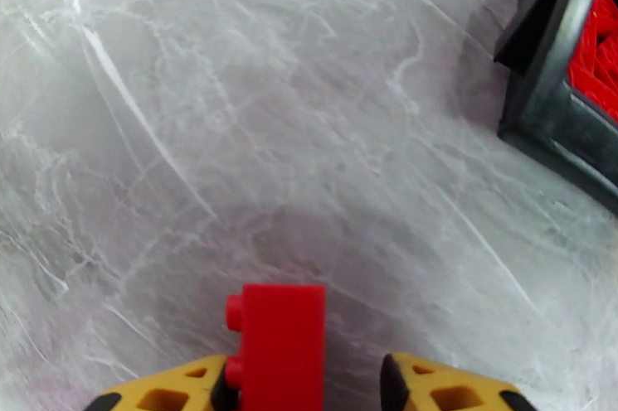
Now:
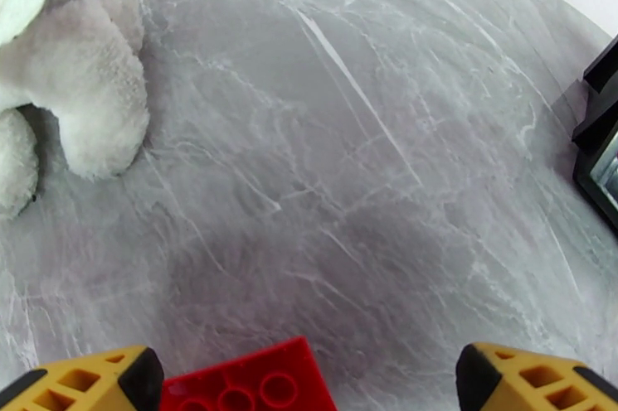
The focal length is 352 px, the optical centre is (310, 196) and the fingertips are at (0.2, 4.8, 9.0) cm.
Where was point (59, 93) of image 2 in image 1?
out of view
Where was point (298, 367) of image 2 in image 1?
out of view
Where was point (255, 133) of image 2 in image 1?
[39, 204]
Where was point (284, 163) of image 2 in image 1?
[63, 233]
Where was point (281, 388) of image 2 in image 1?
out of view
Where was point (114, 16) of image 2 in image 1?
out of view
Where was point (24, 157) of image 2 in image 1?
out of view
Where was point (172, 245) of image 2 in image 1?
[11, 338]
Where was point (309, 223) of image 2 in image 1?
[93, 300]
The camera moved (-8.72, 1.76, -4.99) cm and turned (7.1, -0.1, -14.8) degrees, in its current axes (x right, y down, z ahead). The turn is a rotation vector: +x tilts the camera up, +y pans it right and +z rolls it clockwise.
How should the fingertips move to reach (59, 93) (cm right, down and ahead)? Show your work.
Match in image 1: out of view, so can't triangulate
Estimated depth ≈ 10.8 cm
Right of the camera ≈ -10.2 cm
Down from the camera ≈ -4.2 cm
Offset = (right, down, depth) - fingertips = (-10.2, -4.2, 10.8) - (0.2, 4.8, 9.0) = (-10.4, -9.0, 1.8) cm
If I closed now, would that point be between the fingertips? no
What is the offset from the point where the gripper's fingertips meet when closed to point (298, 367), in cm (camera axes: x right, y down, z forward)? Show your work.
Match in image 1: out of view, so can't triangulate
Estimated depth ≈ 10.9 cm
Right of the camera ≈ -0.4 cm
Down from the camera ≈ 5.8 cm
Offset = (right, down, depth) - fingertips = (-0.4, 5.8, 10.9) - (0.2, 4.8, 9.0) = (-0.6, 1.0, 1.9) cm
If I closed now, would that point be between the fingertips? maybe
